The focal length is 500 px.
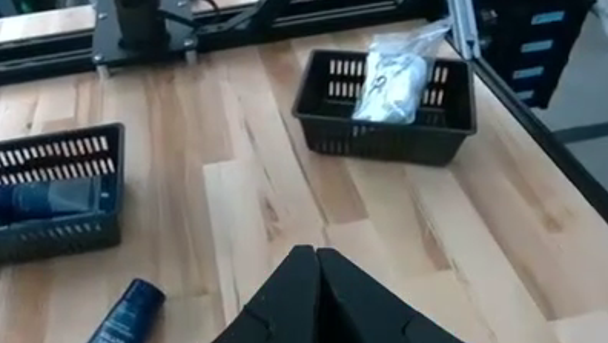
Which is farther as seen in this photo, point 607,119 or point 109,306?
point 607,119

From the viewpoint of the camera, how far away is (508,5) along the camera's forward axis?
2.280 ft

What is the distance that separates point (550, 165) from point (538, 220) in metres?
0.07

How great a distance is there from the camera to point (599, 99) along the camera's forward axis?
2022 millimetres

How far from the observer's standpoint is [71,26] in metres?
0.68

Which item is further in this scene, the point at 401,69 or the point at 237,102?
the point at 237,102

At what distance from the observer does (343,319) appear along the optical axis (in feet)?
0.25

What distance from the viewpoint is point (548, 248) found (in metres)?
0.40

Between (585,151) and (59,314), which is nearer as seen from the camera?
(59,314)

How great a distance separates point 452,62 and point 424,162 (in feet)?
0.36

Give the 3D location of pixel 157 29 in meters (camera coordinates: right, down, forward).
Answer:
(-0.178, -0.170, 0.596)

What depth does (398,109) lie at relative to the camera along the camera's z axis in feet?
1.40

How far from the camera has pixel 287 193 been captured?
0.45 meters

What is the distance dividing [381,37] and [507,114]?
151 mm

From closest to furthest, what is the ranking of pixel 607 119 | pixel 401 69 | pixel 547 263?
pixel 547 263 → pixel 401 69 → pixel 607 119

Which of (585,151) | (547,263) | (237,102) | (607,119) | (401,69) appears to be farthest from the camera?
(607,119)

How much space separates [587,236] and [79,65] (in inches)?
22.21

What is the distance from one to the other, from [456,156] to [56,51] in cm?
50.2

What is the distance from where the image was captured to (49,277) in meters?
0.38

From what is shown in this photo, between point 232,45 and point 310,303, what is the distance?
587 mm

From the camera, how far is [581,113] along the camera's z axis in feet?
6.42

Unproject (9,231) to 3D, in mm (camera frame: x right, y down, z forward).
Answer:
(-221, 45, 355)

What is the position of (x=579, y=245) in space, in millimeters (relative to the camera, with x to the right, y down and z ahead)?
(216, 58, 404)
